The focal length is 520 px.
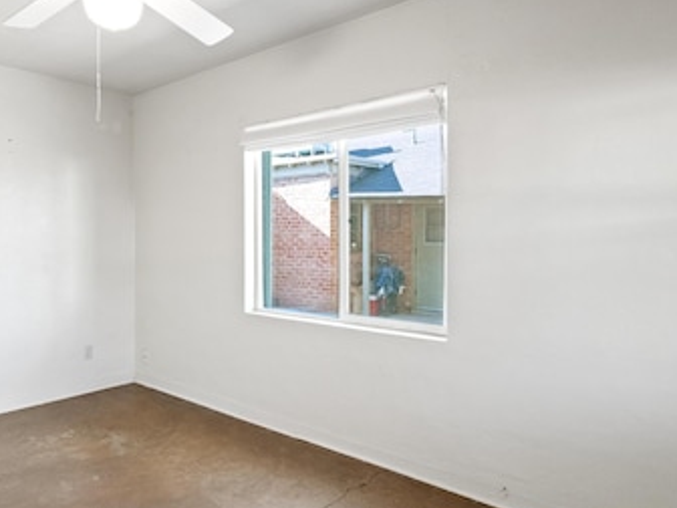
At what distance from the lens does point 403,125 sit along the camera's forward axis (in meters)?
3.08

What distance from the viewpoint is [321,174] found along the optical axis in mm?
3614

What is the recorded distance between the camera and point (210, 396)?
13.1 ft

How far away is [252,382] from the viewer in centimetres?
374

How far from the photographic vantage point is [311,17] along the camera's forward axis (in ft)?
10.0

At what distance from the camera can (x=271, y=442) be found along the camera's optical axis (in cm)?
340

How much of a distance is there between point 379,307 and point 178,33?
6.92 ft

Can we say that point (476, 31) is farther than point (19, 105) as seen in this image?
No

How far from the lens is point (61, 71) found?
367cm

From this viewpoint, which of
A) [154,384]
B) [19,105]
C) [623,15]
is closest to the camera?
[623,15]

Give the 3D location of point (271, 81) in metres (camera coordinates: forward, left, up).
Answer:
(3.54, 0.49, 1.18)

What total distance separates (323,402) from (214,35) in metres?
2.27

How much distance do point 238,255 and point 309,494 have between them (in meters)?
1.72

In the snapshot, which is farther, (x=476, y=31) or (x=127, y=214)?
(x=127, y=214)

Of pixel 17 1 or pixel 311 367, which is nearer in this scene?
pixel 17 1

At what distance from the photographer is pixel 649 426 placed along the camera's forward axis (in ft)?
8.07

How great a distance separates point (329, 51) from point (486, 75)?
3.24ft

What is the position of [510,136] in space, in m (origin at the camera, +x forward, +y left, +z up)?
(2.72, -0.78, 0.57)

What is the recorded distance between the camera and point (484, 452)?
2820 millimetres

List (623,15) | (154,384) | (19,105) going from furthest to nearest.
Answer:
1. (154,384)
2. (19,105)
3. (623,15)

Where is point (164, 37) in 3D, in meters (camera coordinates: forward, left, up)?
(3.14, 1.12, 1.38)

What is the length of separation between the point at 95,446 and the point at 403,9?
316 cm

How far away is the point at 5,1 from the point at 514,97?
266cm
